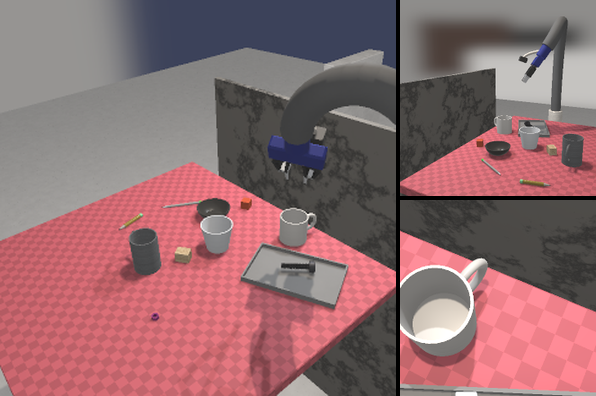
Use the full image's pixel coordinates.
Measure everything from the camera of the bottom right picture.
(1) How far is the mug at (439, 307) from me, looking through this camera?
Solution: Depth: 36.1 centimetres.
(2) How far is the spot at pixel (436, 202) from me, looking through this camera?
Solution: Depth: 57.3 centimetres.
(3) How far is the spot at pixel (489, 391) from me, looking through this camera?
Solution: Depth: 32.3 centimetres.
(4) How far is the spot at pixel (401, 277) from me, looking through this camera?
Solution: Depth: 37.6 centimetres.
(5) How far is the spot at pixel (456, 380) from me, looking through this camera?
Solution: Depth: 33.9 centimetres.
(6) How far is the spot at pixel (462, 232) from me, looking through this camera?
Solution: Depth: 64.2 centimetres.
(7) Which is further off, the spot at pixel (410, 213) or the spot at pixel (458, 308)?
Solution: The spot at pixel (410, 213) is the more distant one.
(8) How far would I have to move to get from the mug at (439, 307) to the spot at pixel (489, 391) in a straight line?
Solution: Best guess: 11.0 centimetres.
